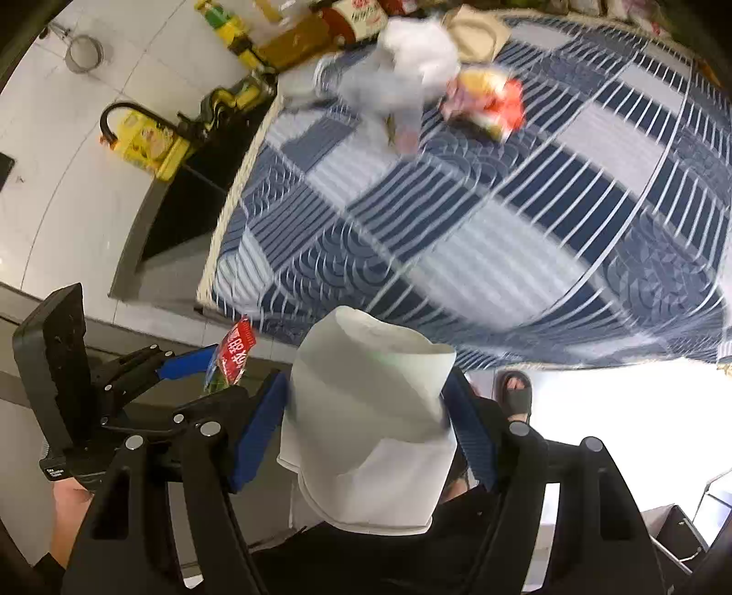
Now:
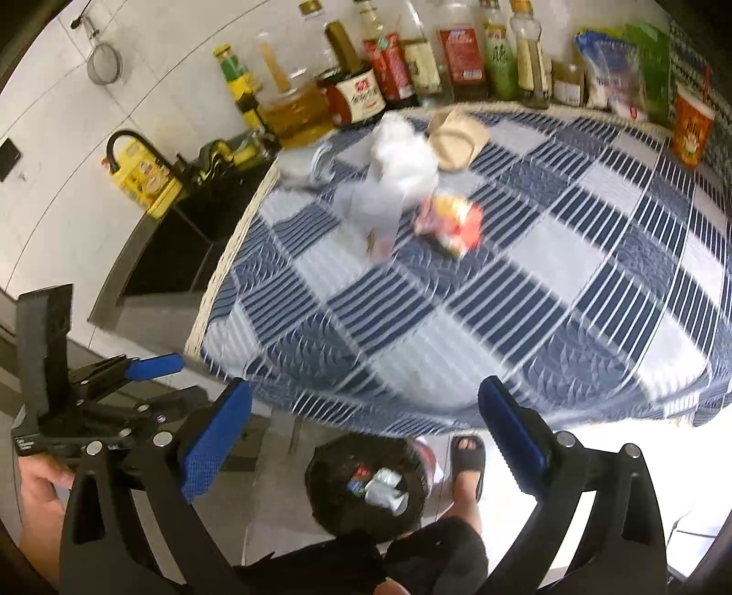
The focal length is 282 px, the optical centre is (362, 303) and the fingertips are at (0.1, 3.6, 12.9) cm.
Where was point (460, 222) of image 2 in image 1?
[496, 95]
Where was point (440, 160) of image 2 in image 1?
[460, 53]
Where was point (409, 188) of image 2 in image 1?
[429, 71]
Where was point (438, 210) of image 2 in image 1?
[467, 87]
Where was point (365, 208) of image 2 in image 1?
[378, 93]
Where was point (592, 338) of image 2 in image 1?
[669, 238]
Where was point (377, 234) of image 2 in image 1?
[397, 119]
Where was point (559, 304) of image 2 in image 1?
[628, 195]
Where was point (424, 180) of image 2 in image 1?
[445, 64]
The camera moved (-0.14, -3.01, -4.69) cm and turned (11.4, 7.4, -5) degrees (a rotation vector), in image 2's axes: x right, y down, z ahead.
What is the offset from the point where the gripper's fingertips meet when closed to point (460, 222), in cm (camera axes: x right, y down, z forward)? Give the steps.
In image 1: (496, 95)
Lens distortion: too large to triangulate
Depth by eye ≈ 20.4 cm
Right of the camera ≈ 7.6 cm
Down from the camera ≈ -6.4 cm
Offset = (right, down, depth) - fingertips = (7.6, -6.4, 20.4) - (0.1, 3.6, 12.9) = (7.5, -10.0, 7.5) cm
If I closed now, would that point be between the fingertips? no
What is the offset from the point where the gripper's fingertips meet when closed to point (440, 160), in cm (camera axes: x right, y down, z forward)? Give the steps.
In image 1: (460, 53)
Lens distortion: too large to triangulate
Depth by eye ≈ 27.5 cm
Right of the camera ≈ 8.7 cm
Down from the camera ≈ -15.8 cm
Offset = (right, down, depth) - fingertips = (8.7, -15.8, 27.5) - (0.1, 3.6, 12.9) = (8.6, -19.4, 14.6) cm
If I closed now, would that point be between the fingertips? no
